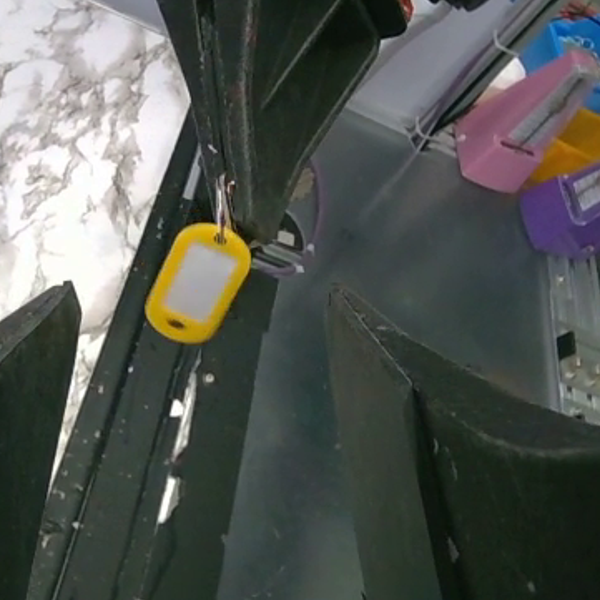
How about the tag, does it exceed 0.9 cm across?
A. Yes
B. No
A
